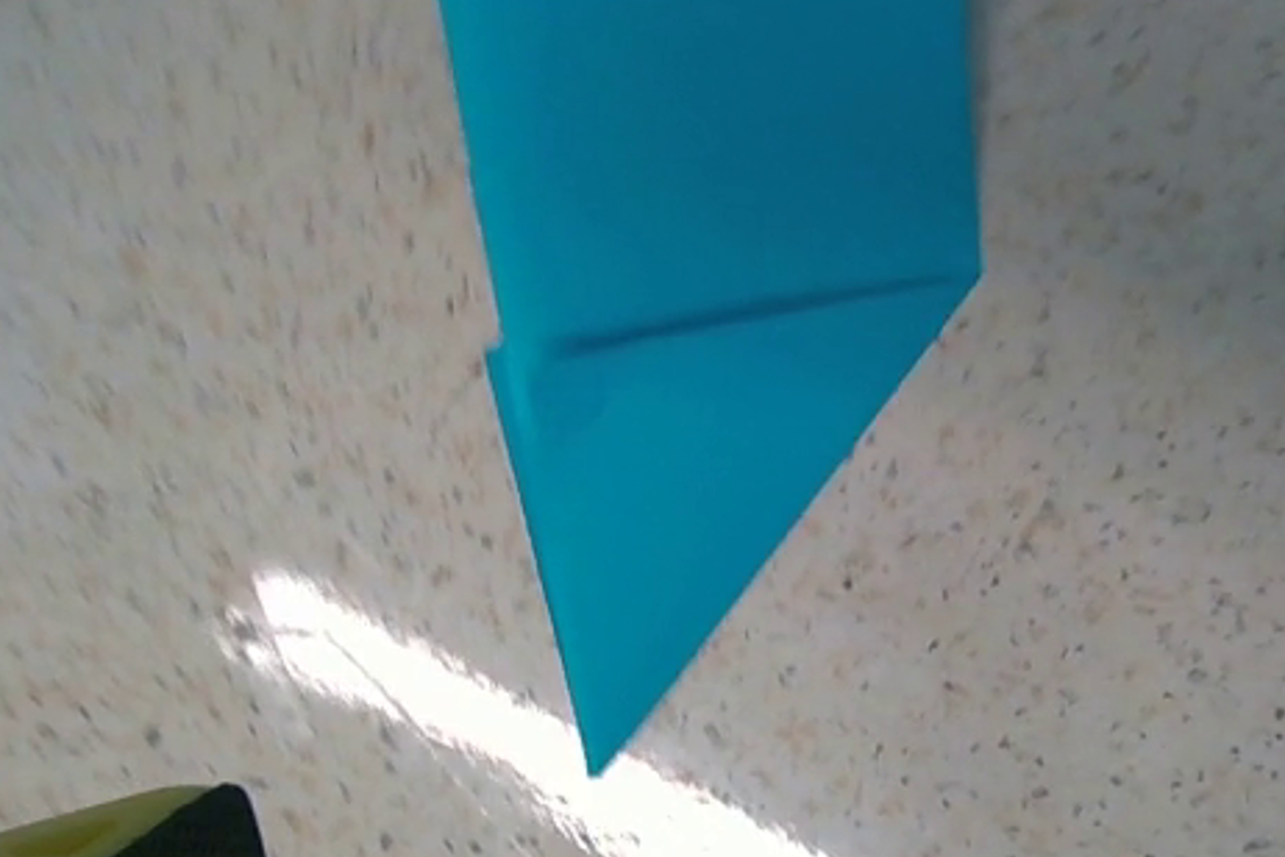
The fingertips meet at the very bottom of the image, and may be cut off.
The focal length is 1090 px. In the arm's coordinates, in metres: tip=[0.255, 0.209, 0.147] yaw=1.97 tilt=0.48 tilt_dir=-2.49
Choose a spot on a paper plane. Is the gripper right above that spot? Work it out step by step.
Paper plane: pixel (696, 176)
Spot straight below the gripper: (865, 601)
Offset right in the picture ≈ -0.029 m
Offset up in the picture ≈ 0.085 m
Picture right, in the arm's axes = (cos(yaw), sin(yaw)) = (cos(1.97), sin(1.97)) = (-0.389, 0.921)
Picture up, in the arm's axes = (-sin(yaw), cos(yaw)) = (-0.921, -0.389)
Move = offset right * picture right + offset up * picture up = -0.029 * (-0.389, 0.921) + 0.085 * (-0.921, -0.389) = (-0.067, -0.060) m
Target = tip + move = (0.255, 0.209) + (-0.067, -0.060) = (0.188, 0.149) m
Distance to move = sqrt((-0.067)^2 + (-0.060)^2) = 0.090 m
Lined up (within 0.02 m)? 0.090 >= 0.02, so no
